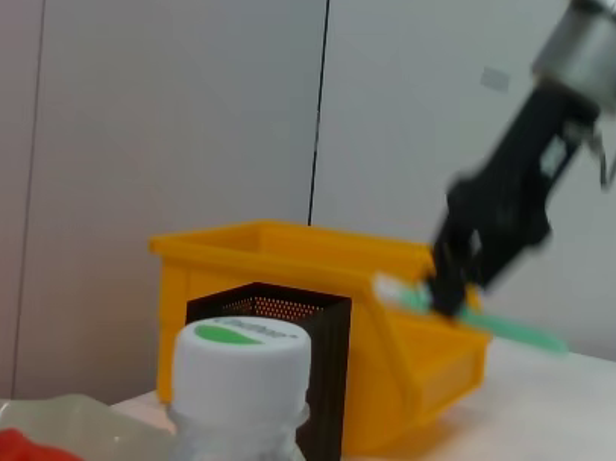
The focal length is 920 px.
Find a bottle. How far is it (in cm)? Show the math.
Pixel: (242, 369)
Edges: (173, 388), (307, 388)
Size in pixels = 307 - 173 = 134 px
True size ≈ 3.0 cm
Distance from the camera = focal length · true size / size in pixels = 920 · 3.0 / 134 = 20.6 cm
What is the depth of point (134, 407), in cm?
65.6
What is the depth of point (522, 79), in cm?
93.3
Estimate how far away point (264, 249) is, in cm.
76.4
